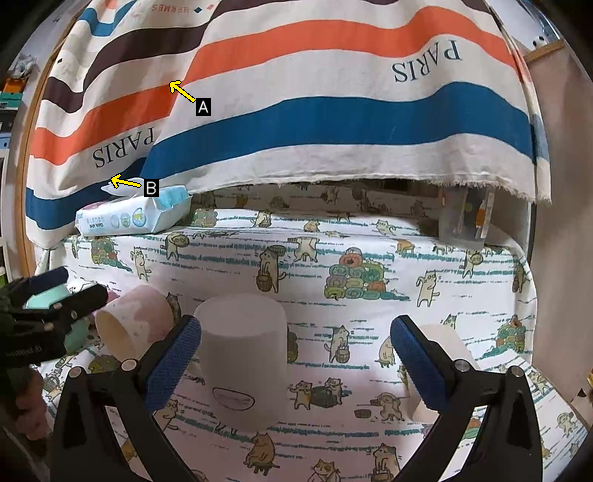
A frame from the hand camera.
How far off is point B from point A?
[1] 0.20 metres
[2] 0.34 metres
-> [1] 0.20 metres
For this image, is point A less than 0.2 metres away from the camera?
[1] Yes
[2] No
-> [2] No
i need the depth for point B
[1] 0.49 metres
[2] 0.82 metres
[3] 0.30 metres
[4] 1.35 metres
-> [3] 0.30 metres
